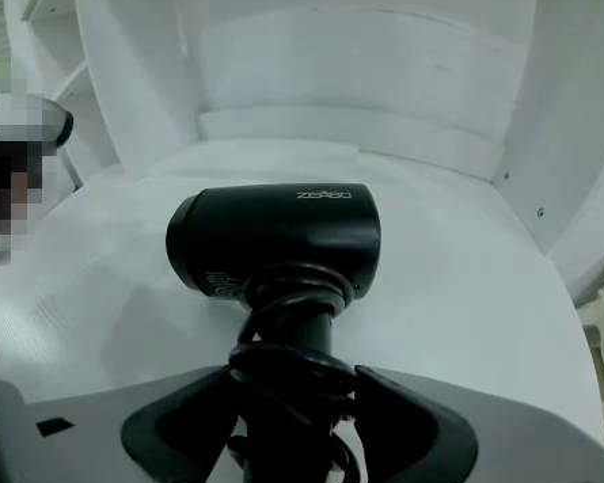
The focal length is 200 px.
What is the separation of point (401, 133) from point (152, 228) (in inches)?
17.46

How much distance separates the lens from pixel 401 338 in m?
0.13

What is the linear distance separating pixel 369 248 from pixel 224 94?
517 mm

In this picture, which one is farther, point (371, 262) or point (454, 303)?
point (454, 303)

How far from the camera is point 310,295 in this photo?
0.321 feet

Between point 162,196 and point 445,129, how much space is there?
0.51 meters

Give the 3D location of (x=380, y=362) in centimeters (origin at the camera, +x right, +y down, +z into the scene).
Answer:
(5.3, 7.9, 11.7)

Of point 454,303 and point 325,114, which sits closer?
point 454,303

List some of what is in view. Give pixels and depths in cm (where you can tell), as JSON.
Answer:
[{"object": "hair dryer", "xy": [276, 236], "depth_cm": 10.6}, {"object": "cord", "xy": [299, 390]}, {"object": "table", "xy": [473, 293], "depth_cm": 15.2}]

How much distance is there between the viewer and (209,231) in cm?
11.0

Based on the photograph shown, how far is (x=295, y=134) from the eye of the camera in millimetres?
427

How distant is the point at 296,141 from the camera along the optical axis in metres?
0.42

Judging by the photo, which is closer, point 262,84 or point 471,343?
point 471,343

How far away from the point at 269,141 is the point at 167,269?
0.35m

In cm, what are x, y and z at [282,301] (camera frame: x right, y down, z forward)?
(-0.9, 2.9, 9.6)

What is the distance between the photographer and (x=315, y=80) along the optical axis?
0.36m

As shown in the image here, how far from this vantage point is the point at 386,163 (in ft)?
1.16

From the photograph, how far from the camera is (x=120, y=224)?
242 millimetres
